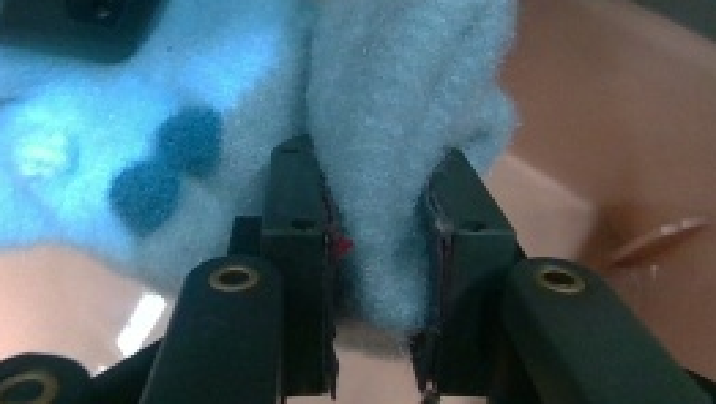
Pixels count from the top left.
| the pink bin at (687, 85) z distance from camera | 4.6 inches |
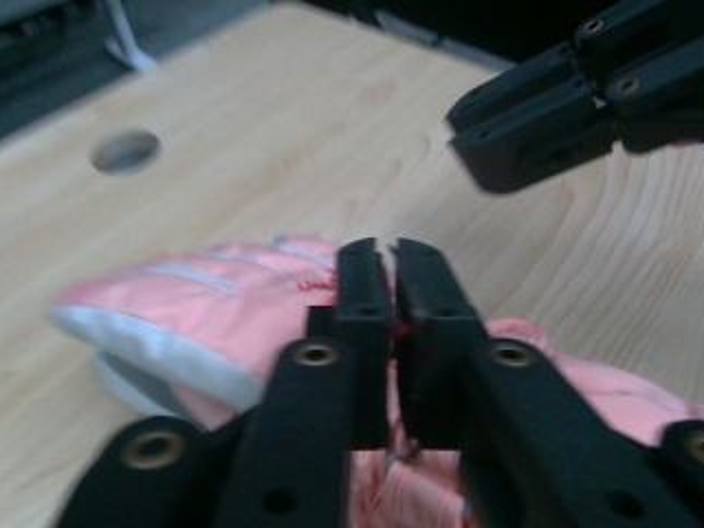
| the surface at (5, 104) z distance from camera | 57.8 inches |
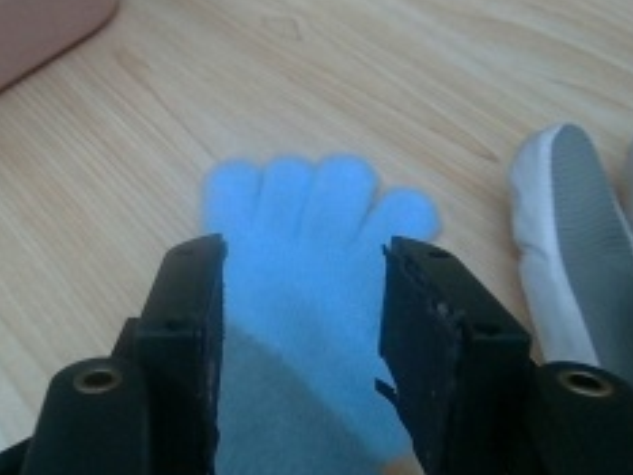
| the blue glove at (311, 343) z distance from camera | 6.3 inches |
